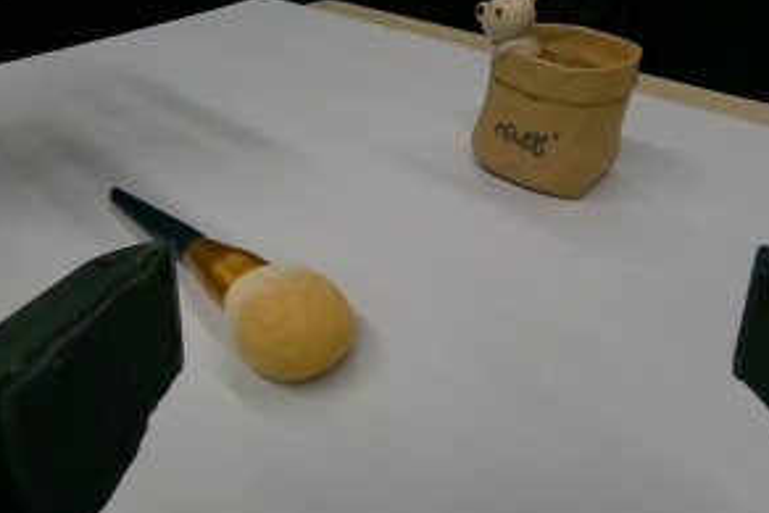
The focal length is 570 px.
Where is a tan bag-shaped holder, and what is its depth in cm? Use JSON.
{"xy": [546, 140], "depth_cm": 30.5}
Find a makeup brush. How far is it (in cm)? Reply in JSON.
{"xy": [285, 306], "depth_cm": 21.1}
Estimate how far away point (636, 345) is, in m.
0.23
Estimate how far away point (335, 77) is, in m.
0.48
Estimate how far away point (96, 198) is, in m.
0.33
